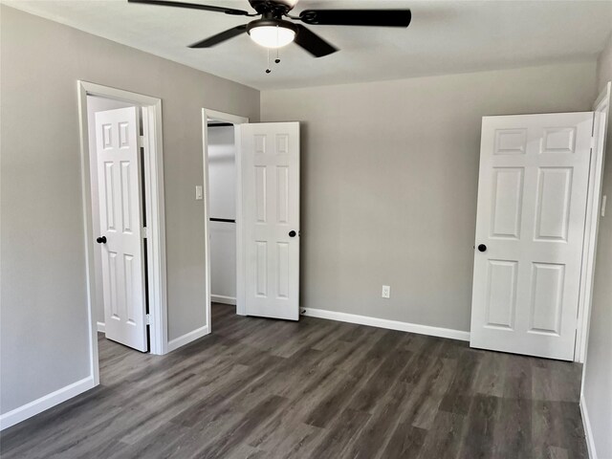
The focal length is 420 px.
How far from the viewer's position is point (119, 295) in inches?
146

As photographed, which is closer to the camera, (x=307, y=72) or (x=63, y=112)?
(x=63, y=112)

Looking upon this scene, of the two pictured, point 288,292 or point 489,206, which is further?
point 288,292

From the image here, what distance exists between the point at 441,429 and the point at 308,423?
81 cm

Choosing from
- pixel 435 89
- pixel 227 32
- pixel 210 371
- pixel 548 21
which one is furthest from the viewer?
pixel 435 89

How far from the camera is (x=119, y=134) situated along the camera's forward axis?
347 cm

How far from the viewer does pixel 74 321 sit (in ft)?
9.23

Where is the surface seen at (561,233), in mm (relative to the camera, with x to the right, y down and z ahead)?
(2103, 35, 3412)

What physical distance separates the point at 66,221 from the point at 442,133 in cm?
319

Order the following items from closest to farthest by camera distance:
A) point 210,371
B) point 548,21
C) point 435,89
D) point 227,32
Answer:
point 227,32 → point 548,21 → point 210,371 → point 435,89

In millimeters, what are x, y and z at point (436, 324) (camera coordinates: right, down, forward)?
(1280, 933, 4070)

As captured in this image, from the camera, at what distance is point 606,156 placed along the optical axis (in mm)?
2570

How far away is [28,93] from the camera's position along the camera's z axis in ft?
8.14

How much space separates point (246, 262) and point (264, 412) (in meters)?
2.07

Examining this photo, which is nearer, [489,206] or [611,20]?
[611,20]

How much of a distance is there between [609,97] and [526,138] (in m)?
0.81

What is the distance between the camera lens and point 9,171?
2396mm

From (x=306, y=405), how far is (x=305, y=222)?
2199 millimetres

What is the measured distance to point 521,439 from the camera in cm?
244

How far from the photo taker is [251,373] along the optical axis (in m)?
3.26

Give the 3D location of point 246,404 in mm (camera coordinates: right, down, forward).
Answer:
(-405, 1182, 2811)

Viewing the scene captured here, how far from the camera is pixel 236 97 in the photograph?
14.0 feet

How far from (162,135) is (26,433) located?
225 cm
